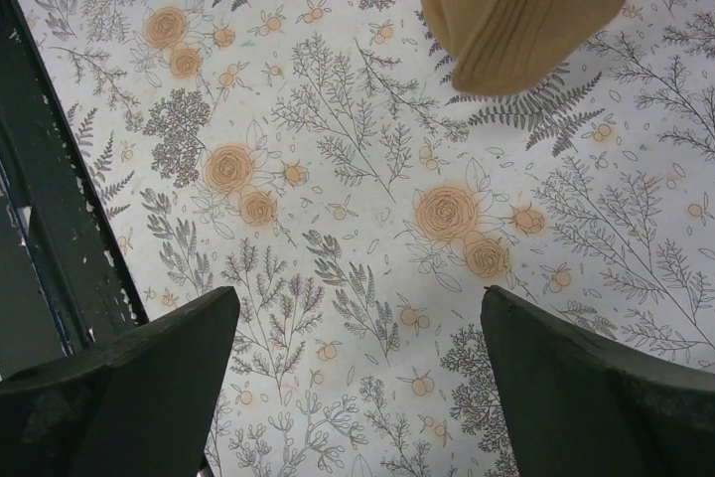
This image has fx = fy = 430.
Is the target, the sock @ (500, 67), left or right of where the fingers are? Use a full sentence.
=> In the photo, the sock @ (500, 67) is found to the right of the gripper.
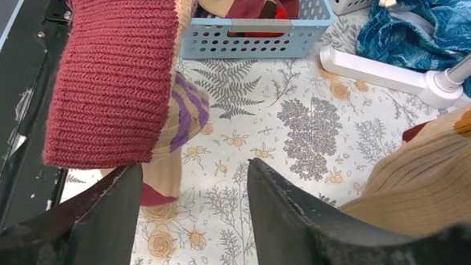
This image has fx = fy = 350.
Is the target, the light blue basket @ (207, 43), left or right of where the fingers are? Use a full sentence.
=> In the photo, the light blue basket @ (207, 43) is found to the right of the gripper.
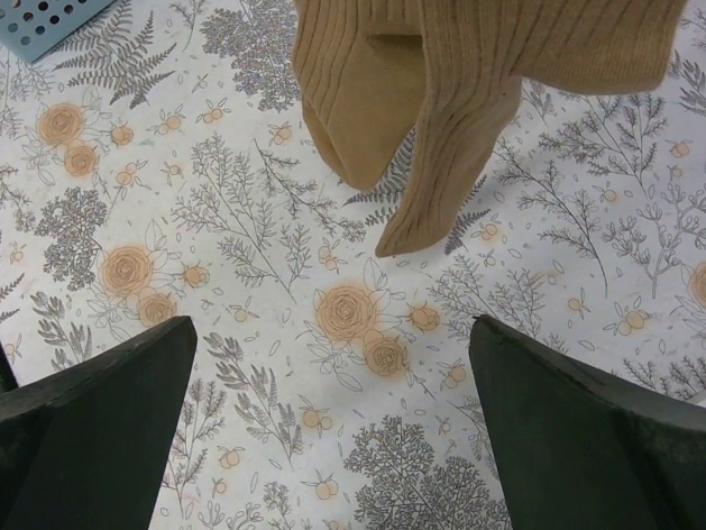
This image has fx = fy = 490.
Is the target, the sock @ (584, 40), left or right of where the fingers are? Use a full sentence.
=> In the photo, the sock @ (584, 40) is found to the right of the gripper.
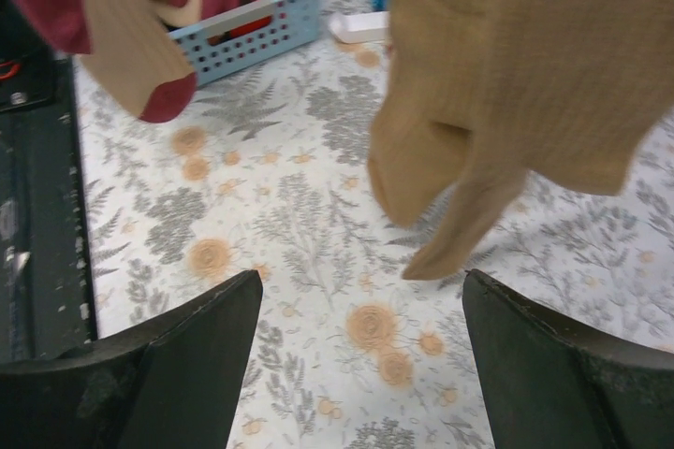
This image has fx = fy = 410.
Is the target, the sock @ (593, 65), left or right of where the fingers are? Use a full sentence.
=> In the photo, the sock @ (593, 65) is found to the right of the gripper.
